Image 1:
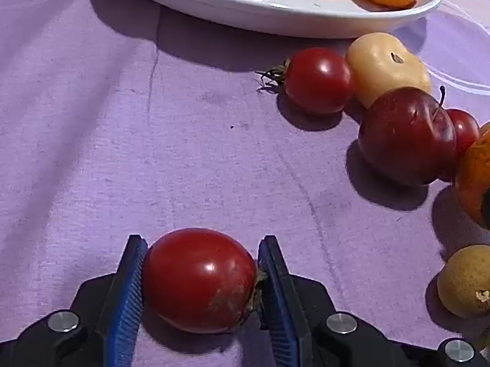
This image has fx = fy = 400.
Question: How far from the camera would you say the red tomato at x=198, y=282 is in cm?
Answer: It's about 9.7 centimeters away.

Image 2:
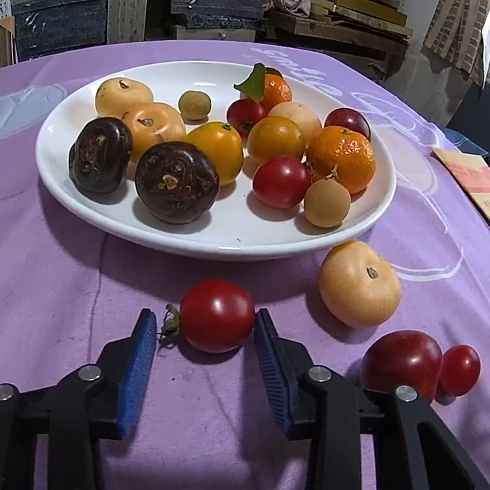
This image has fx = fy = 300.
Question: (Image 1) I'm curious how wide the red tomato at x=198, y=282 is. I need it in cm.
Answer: I'd estimate 3.1 centimeters.

